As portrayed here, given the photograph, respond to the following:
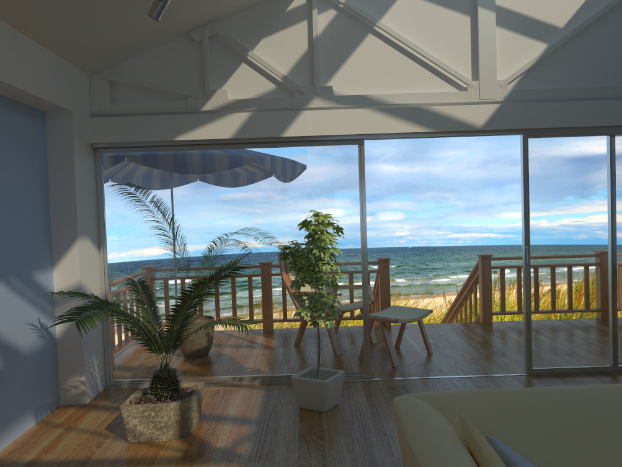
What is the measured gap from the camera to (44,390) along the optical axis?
3.92m

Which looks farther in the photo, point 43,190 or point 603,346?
point 603,346

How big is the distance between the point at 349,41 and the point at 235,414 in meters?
3.00

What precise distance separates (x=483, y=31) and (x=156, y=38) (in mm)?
2579

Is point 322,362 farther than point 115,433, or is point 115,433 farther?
point 322,362

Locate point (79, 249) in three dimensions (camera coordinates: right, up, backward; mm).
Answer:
(-1737, -123, -4112)

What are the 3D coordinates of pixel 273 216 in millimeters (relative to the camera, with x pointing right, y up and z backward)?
(-306, 140, -4526)

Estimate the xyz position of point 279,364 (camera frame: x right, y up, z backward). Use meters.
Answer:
(-0.26, -1.09, -4.58)

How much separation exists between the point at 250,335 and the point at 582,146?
312cm

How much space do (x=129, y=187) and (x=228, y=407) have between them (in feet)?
6.34

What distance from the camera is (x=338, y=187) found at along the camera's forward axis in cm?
452

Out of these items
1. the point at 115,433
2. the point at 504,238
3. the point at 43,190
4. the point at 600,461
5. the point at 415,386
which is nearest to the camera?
the point at 600,461

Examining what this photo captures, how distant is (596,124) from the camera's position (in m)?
4.38

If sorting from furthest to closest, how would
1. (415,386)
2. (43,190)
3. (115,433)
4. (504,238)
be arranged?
(504,238), (415,386), (43,190), (115,433)

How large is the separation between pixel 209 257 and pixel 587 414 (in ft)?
10.3

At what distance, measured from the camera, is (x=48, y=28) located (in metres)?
3.45

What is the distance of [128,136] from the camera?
4375 millimetres

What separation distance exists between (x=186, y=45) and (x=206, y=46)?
185mm

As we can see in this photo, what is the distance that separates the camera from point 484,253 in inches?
429

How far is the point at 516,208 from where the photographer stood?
35.1 feet

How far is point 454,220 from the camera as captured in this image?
10973 mm

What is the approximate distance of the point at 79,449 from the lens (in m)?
3.34

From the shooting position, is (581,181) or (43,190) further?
(581,181)
